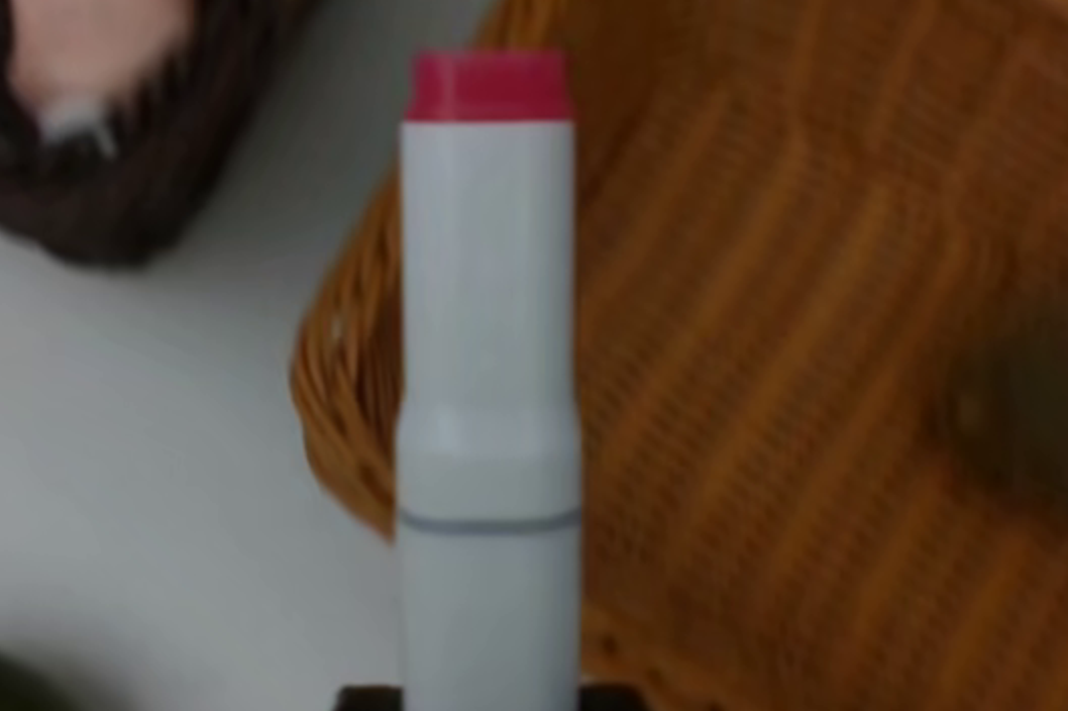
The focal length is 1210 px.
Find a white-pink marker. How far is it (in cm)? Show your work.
Location: (489, 439)
Endpoints: (398, 485), (580, 485)
Apparent span = 580 - 398 = 182 px
Physical span: about 1.4 cm
Depth = focal length * physical span / apparent span = 1210 * 1.4 / 182 = 9.3 cm
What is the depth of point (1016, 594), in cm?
30.9
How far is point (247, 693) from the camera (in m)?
0.31
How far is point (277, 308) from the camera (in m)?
0.34
